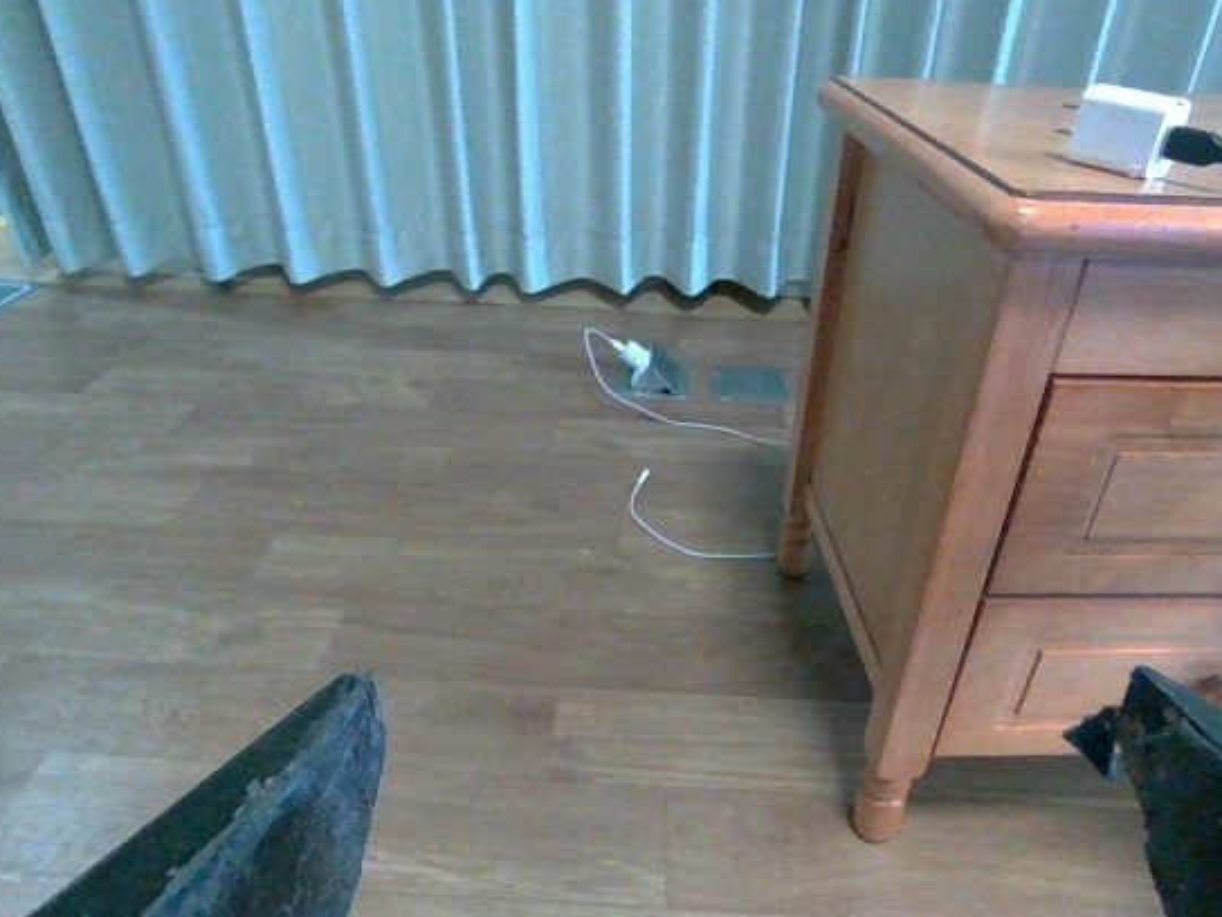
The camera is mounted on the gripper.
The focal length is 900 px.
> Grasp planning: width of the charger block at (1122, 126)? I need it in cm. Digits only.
5
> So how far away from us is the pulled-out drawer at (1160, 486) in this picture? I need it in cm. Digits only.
52
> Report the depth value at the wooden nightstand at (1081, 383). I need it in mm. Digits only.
482
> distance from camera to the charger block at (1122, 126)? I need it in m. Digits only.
0.45
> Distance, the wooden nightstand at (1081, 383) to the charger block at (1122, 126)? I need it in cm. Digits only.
13
